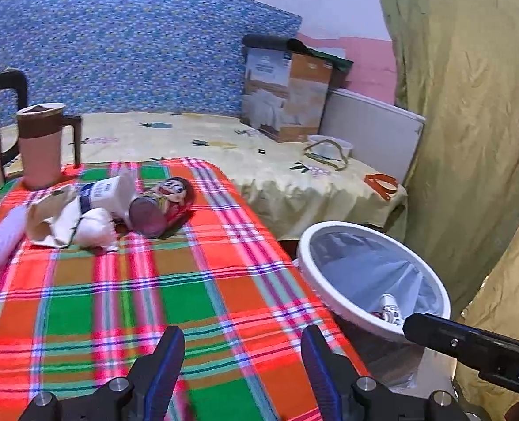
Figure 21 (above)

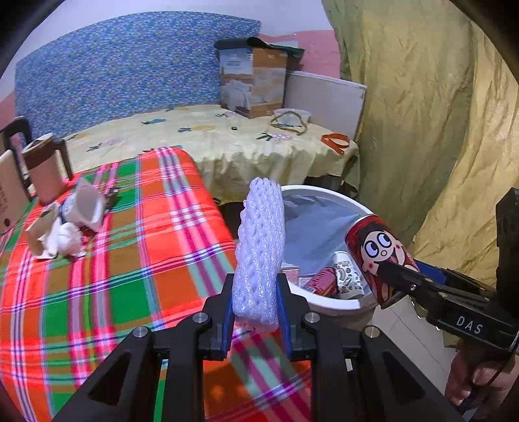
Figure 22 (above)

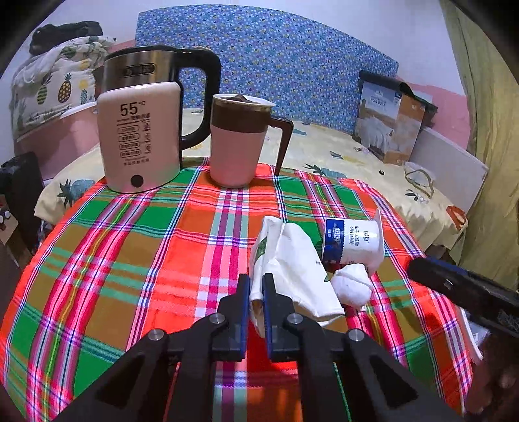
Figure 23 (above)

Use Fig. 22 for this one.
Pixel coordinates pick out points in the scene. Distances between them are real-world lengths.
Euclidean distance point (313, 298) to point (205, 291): 10.7 cm.
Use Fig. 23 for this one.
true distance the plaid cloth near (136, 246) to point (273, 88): 130.7 cm.
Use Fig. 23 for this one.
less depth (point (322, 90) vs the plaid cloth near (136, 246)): The plaid cloth near (136, 246).
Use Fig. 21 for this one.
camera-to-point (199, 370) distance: 16.4 cm.
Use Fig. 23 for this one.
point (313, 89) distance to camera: 109.1 cm.
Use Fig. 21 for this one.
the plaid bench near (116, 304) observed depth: 19.7 cm.
